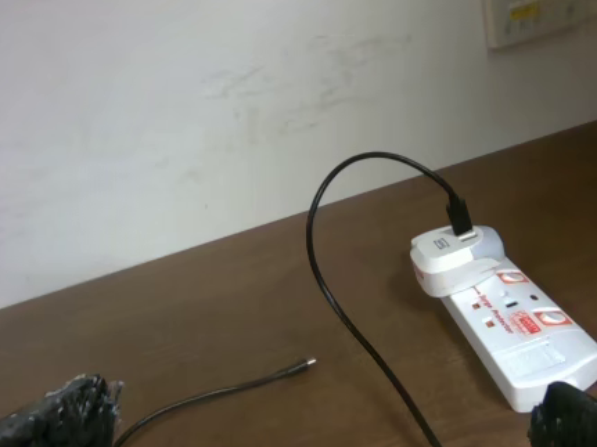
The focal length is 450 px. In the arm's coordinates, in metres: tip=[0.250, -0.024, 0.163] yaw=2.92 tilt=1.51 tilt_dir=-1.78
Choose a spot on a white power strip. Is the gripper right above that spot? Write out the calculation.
White power strip: pixel (536, 350)
Going straight down, the gripper lands: below the picture
Error right in the picture ≈ 0.094 m
Error up in the picture ≈ 0.151 m
Picture right, in the arm's axes = (cos(yaw), sin(yaw)) = (cos(2.92), sin(2.92)) = (-0.976, 0.220)
Picture up, in the arm's axes = (-sin(yaw), cos(yaw)) = (-0.220, -0.976)
Move = error right * picture right + error up * picture up = 0.094 * (-0.976, 0.220) + 0.151 * (-0.220, -0.976) = (-0.125, -0.127) m
Goal = tip + move = (0.250, -0.024) + (-0.125, -0.127) = (0.125, -0.151) m
Distance to move = sqrt((-0.125)^2 + (-0.127)^2) = 0.178 m
Lined up (within 0.02 m)? 0.178 >= 0.02, so no
